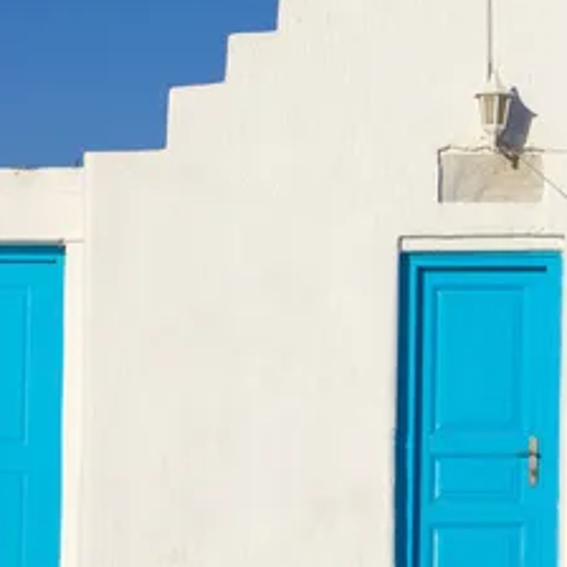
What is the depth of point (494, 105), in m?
8.539
